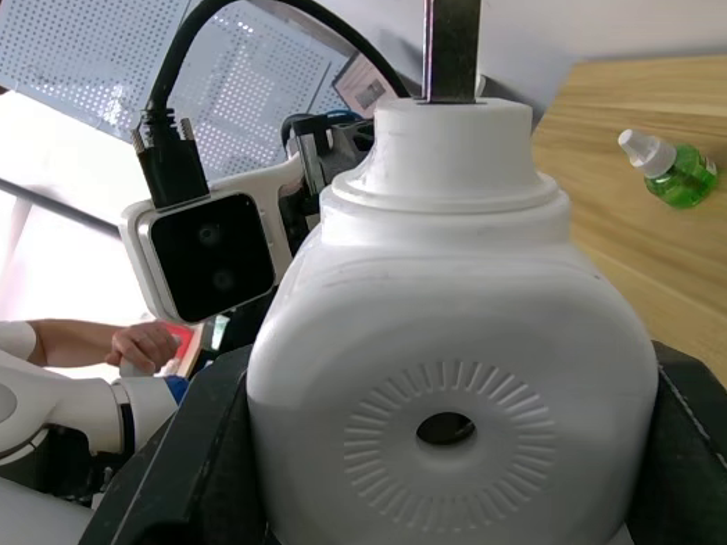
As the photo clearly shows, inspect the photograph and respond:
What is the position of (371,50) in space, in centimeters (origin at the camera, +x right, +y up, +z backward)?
(0.3, 9.3, -23.1)

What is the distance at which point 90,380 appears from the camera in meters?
0.348

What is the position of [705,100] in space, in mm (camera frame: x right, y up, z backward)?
(293, 148, -452)

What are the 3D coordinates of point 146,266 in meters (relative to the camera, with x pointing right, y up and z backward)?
(-0.075, 0.002, -0.192)

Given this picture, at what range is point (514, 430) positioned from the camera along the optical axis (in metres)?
0.071

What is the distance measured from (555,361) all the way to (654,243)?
427mm

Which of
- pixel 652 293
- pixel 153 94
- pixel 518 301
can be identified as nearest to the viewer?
pixel 518 301

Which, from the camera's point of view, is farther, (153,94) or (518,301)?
(153,94)

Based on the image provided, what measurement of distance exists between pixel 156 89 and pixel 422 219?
154 millimetres

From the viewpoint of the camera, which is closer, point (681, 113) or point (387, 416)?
point (387, 416)

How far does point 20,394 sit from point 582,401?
1.095 feet

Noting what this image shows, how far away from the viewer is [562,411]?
0.227 feet

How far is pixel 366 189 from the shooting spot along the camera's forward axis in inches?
3.03

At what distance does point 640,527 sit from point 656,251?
0.407 m

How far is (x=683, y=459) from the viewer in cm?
6.5

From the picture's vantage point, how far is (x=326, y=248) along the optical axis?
0.079 metres

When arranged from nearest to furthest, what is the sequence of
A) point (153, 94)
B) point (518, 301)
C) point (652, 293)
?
point (518, 301) → point (153, 94) → point (652, 293)

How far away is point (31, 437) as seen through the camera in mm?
302

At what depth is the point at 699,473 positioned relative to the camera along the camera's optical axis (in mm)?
61

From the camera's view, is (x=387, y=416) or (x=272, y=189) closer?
(x=387, y=416)

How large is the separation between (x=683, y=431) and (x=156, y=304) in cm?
17.0

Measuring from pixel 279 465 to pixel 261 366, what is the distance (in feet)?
0.048

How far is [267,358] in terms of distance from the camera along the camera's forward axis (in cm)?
7.1
